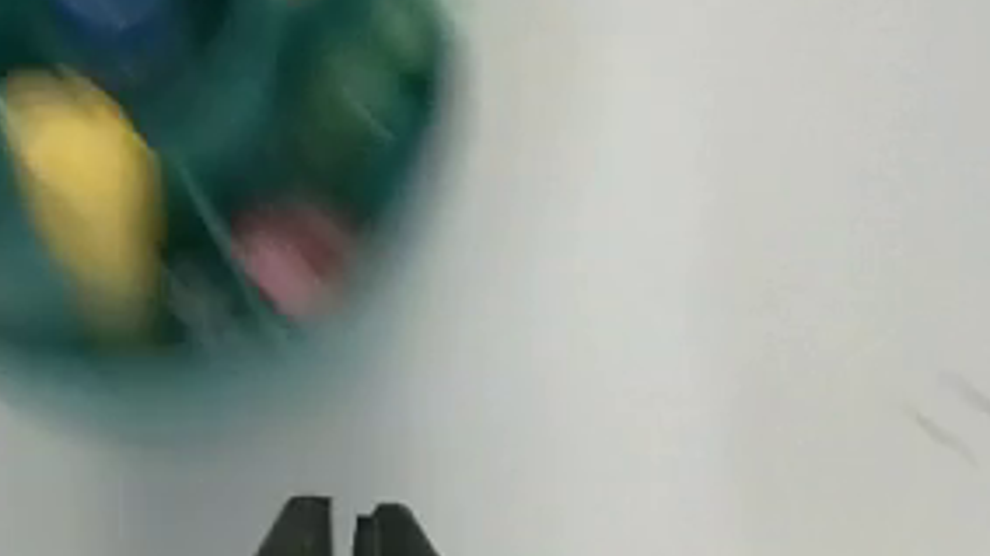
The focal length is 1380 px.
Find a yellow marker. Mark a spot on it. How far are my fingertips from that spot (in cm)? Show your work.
Where the fingertips would meet: pixel (342, 532), depth ≈ 14.9 cm
Yellow marker: pixel (89, 183), depth ≈ 25.3 cm
Ahead = object depth - fingertip depth = 25.3 - 14.9 = 10.4 cm
Right of the fingertips ≈ -4.9 cm
Down from the fingertips ≈ -4.9 cm
Distance = sqrt(ahead^2 + right^2 + down^2) = sqrt(10.4^2 + (-4.9)^2 + (-4.9)^2) = 12.5 cm
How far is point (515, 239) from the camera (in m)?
0.399
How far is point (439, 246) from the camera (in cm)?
39.7
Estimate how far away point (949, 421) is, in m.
0.393
